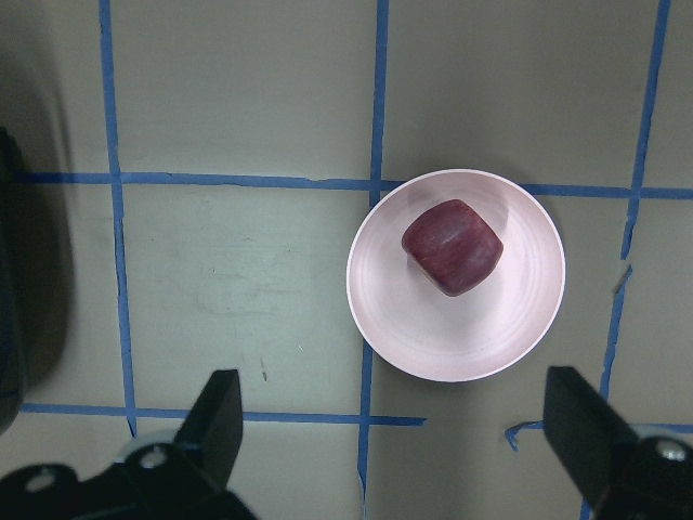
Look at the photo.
Which half of the photo should I crop off to remove the apple, left or right?
Answer: right
Scanned at equal distance, which of the apple or the plate at pixel 455,335 would fill more pixels of a time-of-flight sensor's image?
Answer: the plate
If you rescaled a life-size picture of the apple to the real size of the plate at pixel 455,335, would it get bigger?
Answer: yes
